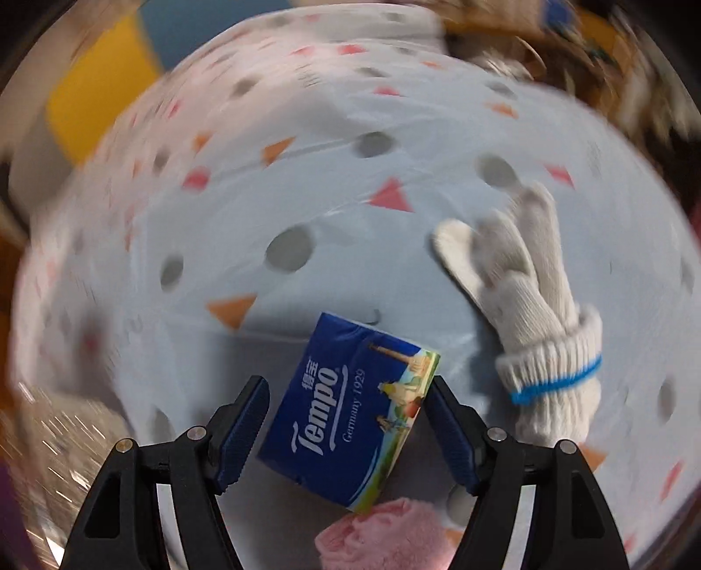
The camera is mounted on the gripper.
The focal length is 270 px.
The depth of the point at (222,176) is 19.2 centimeters.
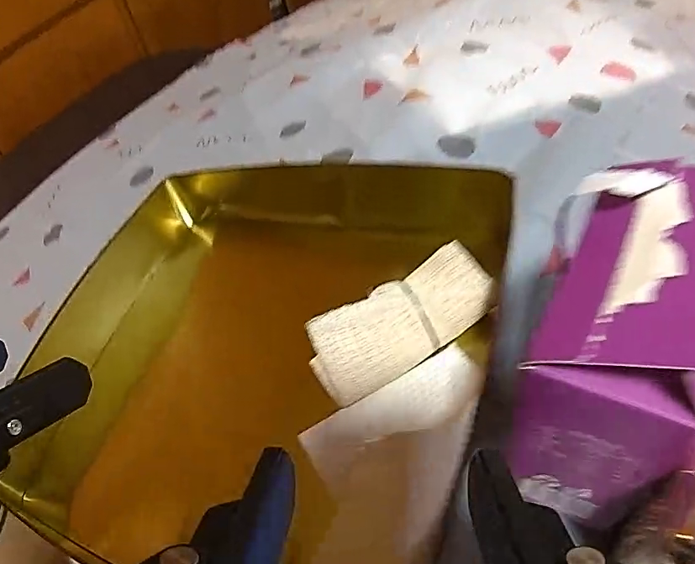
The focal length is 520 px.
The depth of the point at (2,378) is 37.0 centimeters.
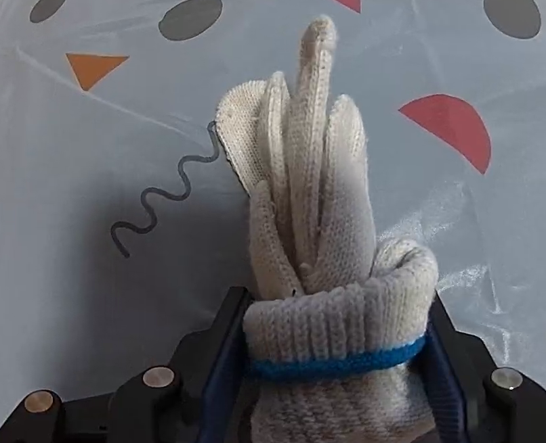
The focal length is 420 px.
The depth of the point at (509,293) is 11.7 centimeters.
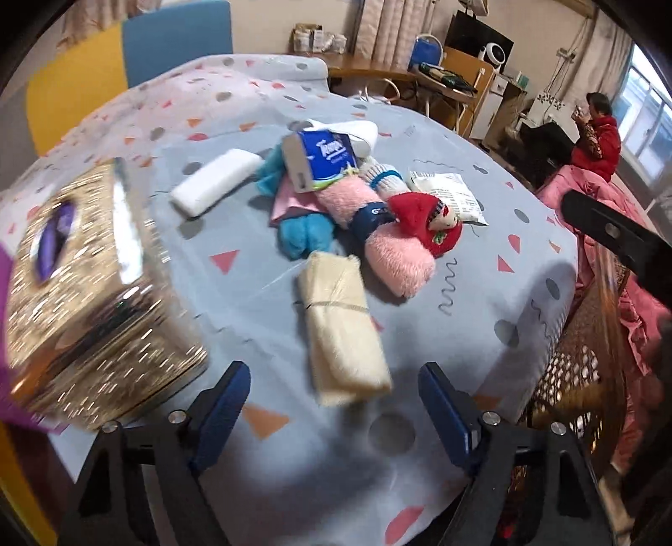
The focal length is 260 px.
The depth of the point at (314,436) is 14.7 centimeters.
